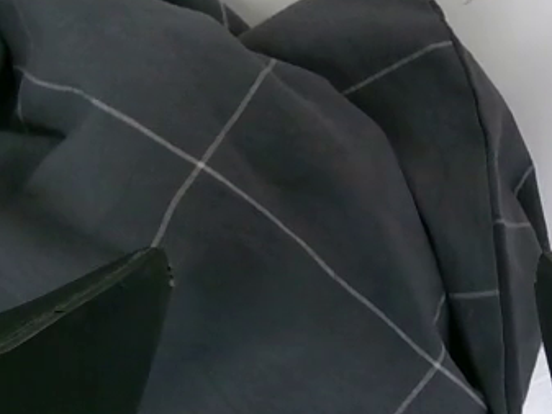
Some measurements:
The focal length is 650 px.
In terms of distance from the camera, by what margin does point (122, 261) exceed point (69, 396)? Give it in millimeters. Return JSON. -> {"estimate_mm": 29}
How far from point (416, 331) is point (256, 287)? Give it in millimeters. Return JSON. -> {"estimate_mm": 49}
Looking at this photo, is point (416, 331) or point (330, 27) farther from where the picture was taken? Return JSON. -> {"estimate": "point (330, 27)"}
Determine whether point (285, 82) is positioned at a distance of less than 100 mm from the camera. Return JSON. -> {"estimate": false}
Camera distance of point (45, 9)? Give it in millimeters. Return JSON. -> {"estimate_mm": 211}
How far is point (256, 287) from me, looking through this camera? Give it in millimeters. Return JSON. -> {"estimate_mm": 180}
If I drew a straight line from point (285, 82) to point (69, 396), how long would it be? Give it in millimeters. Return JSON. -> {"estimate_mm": 124}
